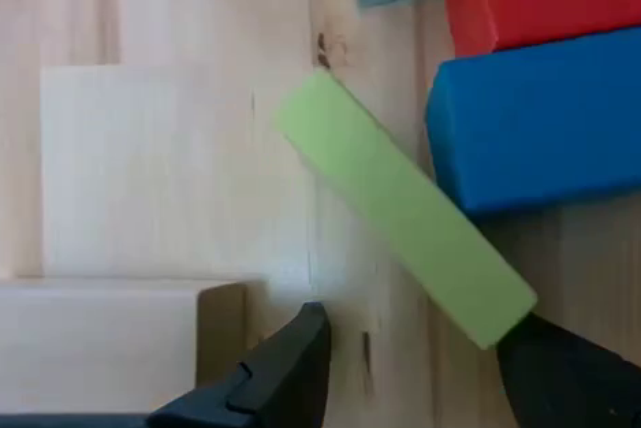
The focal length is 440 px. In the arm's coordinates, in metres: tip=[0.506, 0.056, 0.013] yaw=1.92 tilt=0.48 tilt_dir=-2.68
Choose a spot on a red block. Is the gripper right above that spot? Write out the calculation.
Red block: pixel (494, 25)
Spot straight below the gripper: (412, 328)
Error right in the image: about 0.014 m
Error up in the image: about 0.054 m
Image right, in the arm's axes = (cos(yaw), sin(yaw)) = (cos(1.92), sin(1.92)) = (-0.342, 0.940)
Image up, in the arm's axes = (-sin(yaw), cos(yaw)) = (-0.940, -0.342)
Move = error right * image right + error up * image up = 0.014 * (-0.342, 0.940) + 0.054 * (-0.940, -0.342) = (-0.056, -0.005) m
Goal = tip + move = (0.506, 0.056) + (-0.056, -0.005) = (0.450, 0.051) m
Length of the move = sqrt((-0.056)^2 + (-0.005)^2) = 0.056 m
Lined up (within 0.02 m)? 0.056 >= 0.02, so no
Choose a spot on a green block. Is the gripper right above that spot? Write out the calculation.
Green block: pixel (436, 241)
Spot straight below the gripper: (412, 328)
Error right in the image: about 0.004 m
Error up in the image: about 0.017 m
Image right, in the arm's axes = (cos(yaw), sin(yaw)) = (cos(1.92), sin(1.92)) = (-0.342, 0.940)
Image up, in the arm's axes = (-sin(yaw), cos(yaw)) = (-0.940, -0.342)
Move = error right * image right + error up * image up = 0.004 * (-0.342, 0.940) + 0.017 * (-0.940, -0.342) = (-0.017, -0.002) m
Goal = tip + move = (0.506, 0.056) + (-0.017, -0.002) = (0.489, 0.054) m
Length of the move = sqrt((-0.017)^2 + (-0.002)^2) = 0.017 m
Lined up (within 0.02 m)? 0.017 < 0.02, so yes
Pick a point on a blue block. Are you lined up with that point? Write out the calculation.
Blue block: pixel (596, 115)
Spot straight below the gripper: (412, 328)
Error right in the image: about 0.031 m
Error up in the image: about 0.039 m
Image right, in the arm's axes = (cos(yaw), sin(yaw)) = (cos(1.92), sin(1.92)) = (-0.342, 0.940)
Image up, in the arm's axes = (-sin(yaw), cos(yaw)) = (-0.940, -0.342)
Move = error right * image right + error up * image up = 0.031 * (-0.342, 0.940) + 0.039 * (-0.940, -0.342) = (-0.047, 0.016) m
Goal = tip + move = (0.506, 0.056) + (-0.047, 0.016) = (0.459, 0.072) m
Length of the move = sqrt((-0.047)^2 + 0.016^2) = 0.050 m
Lined up (within 0.02 m)? 0.050 >= 0.02, so no
